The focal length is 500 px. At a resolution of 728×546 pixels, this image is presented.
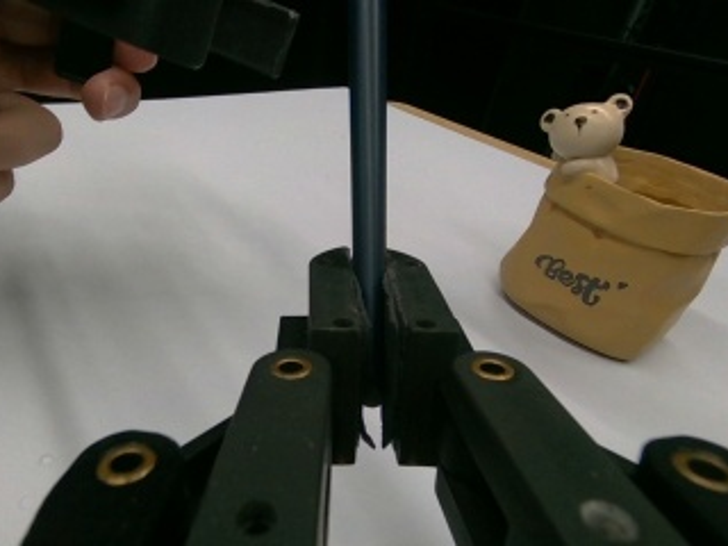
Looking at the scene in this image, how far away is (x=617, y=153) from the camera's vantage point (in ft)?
0.83

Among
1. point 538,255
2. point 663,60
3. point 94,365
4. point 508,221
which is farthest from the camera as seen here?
point 663,60

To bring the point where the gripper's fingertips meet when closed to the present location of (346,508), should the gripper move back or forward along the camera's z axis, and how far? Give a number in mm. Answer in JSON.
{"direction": "forward", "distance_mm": 39}

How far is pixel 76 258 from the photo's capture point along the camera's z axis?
9.42 inches

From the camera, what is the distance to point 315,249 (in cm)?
28.4

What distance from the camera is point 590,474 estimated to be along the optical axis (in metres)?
0.05

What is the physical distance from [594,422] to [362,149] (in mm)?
170

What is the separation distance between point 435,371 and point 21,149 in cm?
16.9

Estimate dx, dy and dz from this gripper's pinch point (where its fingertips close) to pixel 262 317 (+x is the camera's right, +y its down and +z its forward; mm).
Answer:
(-45, 14, 111)

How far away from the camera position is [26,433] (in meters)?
0.15

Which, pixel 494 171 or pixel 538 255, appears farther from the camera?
pixel 494 171

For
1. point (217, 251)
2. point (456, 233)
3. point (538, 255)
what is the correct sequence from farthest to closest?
point (456, 233) → point (217, 251) → point (538, 255)

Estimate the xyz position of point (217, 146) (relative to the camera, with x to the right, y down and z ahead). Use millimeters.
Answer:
(-121, -104, 399)

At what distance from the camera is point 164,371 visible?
18.6 cm

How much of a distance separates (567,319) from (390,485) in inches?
4.82

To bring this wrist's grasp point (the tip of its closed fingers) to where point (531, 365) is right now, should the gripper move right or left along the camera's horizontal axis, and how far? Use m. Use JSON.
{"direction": "right", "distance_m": 0.074}

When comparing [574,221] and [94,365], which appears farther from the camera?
[574,221]

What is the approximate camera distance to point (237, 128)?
1.464ft

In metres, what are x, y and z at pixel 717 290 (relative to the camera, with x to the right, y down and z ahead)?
(0.210, 0.010, 0.313)

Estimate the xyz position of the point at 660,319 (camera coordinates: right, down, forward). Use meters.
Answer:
(0.127, 0.020, 0.223)

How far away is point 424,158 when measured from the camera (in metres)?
0.45

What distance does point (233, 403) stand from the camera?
0.18 metres

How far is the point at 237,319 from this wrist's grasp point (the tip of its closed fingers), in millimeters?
121

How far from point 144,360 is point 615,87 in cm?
203.4

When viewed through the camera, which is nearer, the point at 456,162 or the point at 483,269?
the point at 483,269

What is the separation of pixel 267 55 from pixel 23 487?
16.2 cm

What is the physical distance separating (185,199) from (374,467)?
0.723ft
